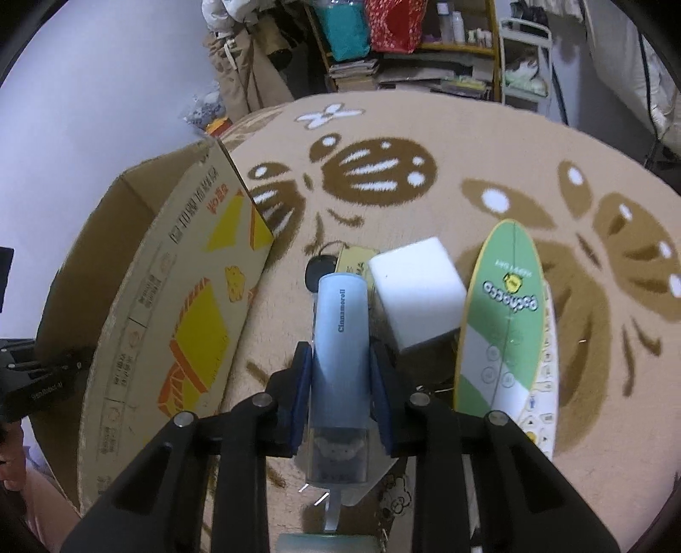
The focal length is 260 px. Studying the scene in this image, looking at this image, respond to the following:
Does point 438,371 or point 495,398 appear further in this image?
point 438,371

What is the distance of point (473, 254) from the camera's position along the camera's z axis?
0.179 meters

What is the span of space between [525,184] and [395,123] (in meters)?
0.180

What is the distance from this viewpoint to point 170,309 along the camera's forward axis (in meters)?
0.125

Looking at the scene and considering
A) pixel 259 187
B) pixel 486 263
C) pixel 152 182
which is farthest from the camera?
pixel 259 187

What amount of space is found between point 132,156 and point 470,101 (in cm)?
125.7

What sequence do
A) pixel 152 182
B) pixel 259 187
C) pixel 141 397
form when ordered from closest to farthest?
pixel 141 397 → pixel 152 182 → pixel 259 187

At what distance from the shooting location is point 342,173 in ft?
0.837

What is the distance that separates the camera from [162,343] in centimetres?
11.9

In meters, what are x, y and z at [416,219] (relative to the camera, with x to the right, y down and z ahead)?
(0.064, -0.052, 0.206)

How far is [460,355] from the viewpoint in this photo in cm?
12.1

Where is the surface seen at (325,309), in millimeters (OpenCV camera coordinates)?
(-7, 13, 124)

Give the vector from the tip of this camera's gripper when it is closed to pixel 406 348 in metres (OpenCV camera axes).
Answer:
(0.036, 0.000, 0.010)

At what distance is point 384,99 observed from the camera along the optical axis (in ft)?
1.141

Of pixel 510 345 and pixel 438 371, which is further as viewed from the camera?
pixel 438 371

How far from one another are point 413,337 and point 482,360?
0.041 meters

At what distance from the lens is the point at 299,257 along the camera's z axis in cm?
21.9

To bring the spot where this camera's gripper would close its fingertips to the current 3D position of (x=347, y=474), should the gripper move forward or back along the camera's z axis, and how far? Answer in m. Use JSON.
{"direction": "back", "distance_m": 0.042}

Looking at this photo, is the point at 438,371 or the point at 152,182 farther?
the point at 152,182

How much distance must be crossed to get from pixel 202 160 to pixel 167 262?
0.215 ft

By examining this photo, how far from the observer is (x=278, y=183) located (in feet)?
0.895

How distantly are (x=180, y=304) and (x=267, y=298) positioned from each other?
3.26 inches

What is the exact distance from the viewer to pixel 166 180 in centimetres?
18.3

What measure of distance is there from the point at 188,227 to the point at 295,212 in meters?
0.129

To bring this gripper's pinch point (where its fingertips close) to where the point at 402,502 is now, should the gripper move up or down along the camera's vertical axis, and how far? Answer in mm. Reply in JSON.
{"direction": "down", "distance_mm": 87}

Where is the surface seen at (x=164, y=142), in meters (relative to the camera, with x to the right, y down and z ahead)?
(-0.812, -0.656, 0.893)

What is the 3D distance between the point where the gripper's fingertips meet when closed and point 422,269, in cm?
7.2
